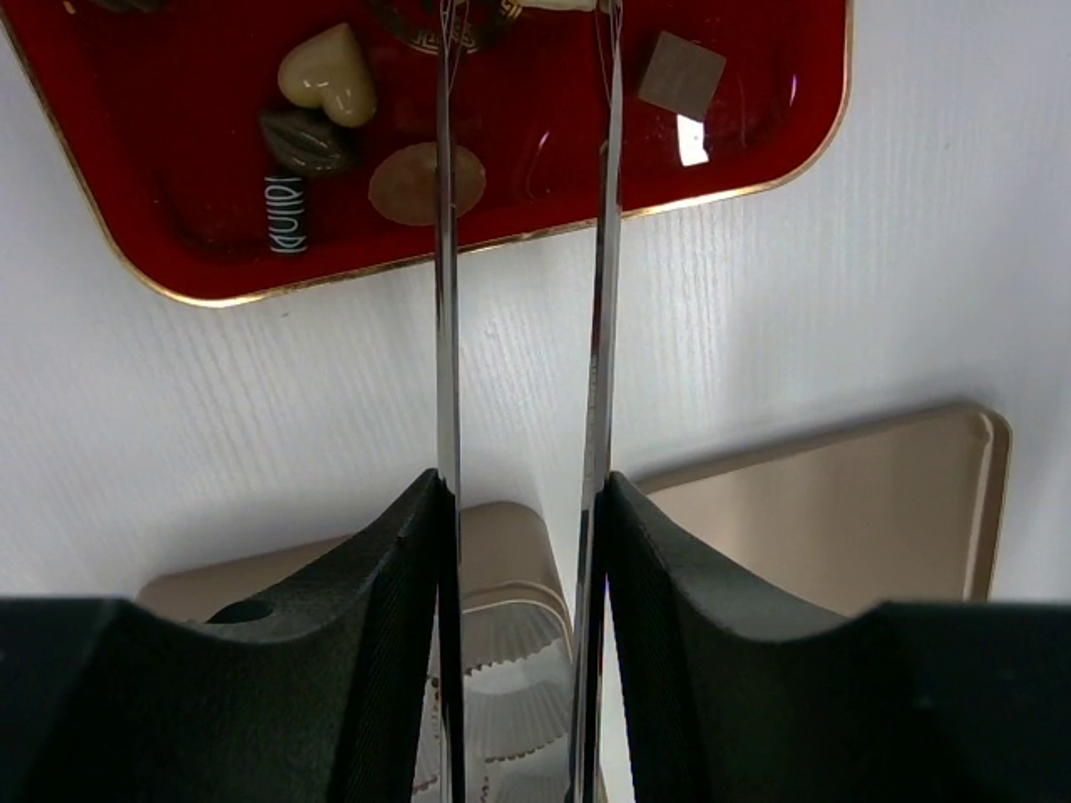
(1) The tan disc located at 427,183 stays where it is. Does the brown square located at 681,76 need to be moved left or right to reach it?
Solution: left
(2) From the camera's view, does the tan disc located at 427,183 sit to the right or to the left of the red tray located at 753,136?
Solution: left
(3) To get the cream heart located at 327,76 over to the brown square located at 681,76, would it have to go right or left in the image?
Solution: right
